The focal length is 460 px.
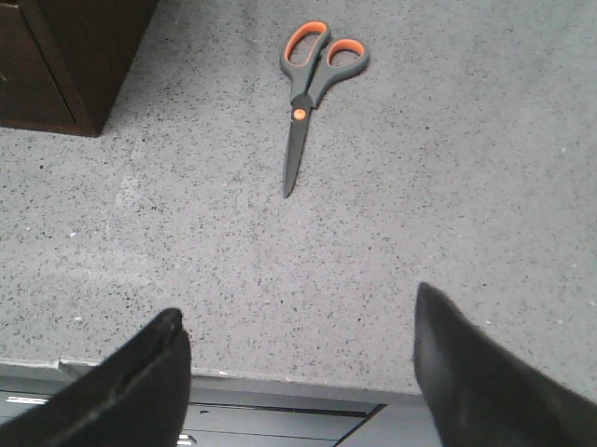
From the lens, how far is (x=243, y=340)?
0.931 feet

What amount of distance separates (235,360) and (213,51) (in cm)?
28.0

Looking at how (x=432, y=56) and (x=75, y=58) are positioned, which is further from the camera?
(x=432, y=56)

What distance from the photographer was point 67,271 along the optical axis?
30.1cm

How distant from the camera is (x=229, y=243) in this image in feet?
1.046

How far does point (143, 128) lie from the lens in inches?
14.47

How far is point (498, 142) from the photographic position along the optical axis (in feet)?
1.262

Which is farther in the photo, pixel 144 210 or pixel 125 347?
pixel 144 210

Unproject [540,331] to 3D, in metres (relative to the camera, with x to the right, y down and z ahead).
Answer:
(0.158, 0.077, 0.299)

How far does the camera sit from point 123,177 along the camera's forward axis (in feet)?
1.123

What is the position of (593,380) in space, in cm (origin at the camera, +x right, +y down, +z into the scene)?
(18.3, 10.3, 28.4)

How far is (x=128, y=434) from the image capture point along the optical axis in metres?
0.079

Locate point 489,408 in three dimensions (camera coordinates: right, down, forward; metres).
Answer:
(0.032, 0.033, 0.077)

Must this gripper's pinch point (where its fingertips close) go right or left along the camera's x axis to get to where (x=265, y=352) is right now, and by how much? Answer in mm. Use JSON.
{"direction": "left", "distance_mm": 21}

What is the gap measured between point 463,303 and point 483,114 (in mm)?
182

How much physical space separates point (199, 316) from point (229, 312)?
0.019m

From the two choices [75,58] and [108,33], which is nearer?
[75,58]

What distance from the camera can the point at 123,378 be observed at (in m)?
0.081

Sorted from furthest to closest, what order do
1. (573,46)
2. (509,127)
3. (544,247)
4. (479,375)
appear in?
(573,46), (509,127), (544,247), (479,375)

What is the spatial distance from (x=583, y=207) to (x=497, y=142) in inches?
3.20

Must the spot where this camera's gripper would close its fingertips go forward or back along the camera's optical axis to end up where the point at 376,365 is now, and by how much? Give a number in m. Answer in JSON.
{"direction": "forward", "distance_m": 0.164}

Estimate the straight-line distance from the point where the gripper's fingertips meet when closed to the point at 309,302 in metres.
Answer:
0.185

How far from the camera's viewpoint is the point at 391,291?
1.007 feet

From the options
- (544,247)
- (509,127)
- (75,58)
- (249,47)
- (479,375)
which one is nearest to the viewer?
(479,375)

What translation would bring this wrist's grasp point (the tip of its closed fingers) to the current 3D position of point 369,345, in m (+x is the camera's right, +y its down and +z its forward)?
(0.043, 0.051, 0.171)

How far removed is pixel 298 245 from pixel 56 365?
0.165 meters

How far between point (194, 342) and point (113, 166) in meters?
0.151
